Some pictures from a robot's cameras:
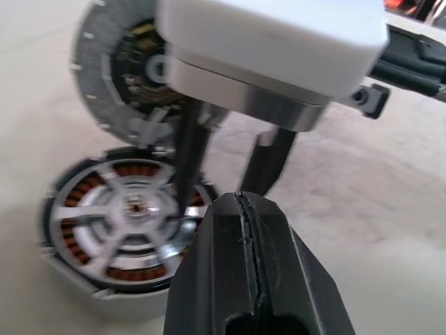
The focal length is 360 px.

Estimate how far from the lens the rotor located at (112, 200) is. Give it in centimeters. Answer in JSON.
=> {"value_cm": 17.6}
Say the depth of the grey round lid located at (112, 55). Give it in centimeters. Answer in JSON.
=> {"value_cm": 13.9}
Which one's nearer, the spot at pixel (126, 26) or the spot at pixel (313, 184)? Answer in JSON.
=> {"value": "spot at pixel (126, 26)"}
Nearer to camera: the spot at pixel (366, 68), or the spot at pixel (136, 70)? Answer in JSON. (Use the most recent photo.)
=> {"value": "spot at pixel (366, 68)"}
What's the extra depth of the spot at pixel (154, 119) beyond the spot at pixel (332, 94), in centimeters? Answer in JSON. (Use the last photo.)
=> {"value_cm": 7.6}
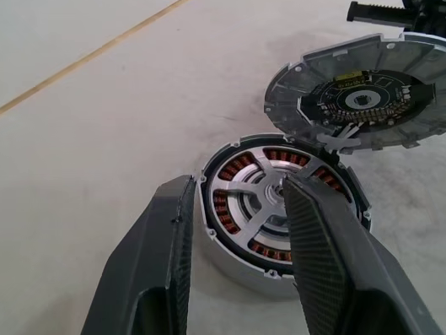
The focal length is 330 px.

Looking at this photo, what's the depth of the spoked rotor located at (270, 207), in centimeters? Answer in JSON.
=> {"value_cm": 16.4}
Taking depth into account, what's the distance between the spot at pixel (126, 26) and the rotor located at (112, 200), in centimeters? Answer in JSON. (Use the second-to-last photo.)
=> {"value_cm": 8.4}
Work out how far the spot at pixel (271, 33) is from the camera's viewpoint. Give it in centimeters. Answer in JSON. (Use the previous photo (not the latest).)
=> {"value_cm": 8.0}
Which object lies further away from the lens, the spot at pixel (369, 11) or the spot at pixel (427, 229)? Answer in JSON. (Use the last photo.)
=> {"value": "spot at pixel (369, 11)"}
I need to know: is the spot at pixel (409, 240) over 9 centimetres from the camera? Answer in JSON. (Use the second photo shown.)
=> {"value": true}
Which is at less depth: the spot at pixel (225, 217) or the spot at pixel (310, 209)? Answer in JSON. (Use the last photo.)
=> {"value": "spot at pixel (310, 209)"}
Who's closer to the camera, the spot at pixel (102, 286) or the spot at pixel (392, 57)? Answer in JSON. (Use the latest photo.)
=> {"value": "spot at pixel (102, 286)"}
